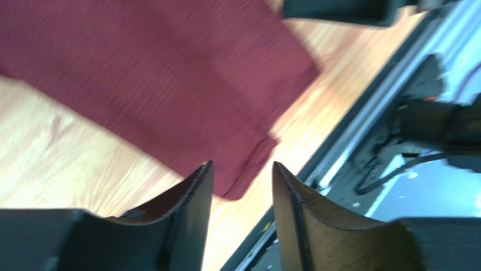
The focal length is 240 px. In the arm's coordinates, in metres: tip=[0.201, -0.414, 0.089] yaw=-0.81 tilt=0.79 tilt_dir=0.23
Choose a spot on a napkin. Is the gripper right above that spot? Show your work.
Napkin: pixel (158, 84)
Where the gripper would land: (203, 141)
Gap right in the image ~ -0.037 m
Gap up in the image ~ 0.050 m
Image right, in the arm's axes = (cos(yaw), sin(yaw)) = (cos(-0.81), sin(-0.81)) = (0.689, -0.724)
Image up, in the arm's axes = (-sin(yaw), cos(yaw)) = (0.724, 0.689)
Move = gap right * image right + gap up * image up = -0.037 * (0.689, -0.724) + 0.050 * (0.724, 0.689) = (0.011, 0.061) m
Target = tip + move = (0.201, -0.414) + (0.011, 0.061) = (0.212, -0.353) m
Distance to move = sqrt(0.011**2 + 0.061**2) = 0.062 m
Lined up (within 0.02 m)? 0.062 >= 0.02, so no
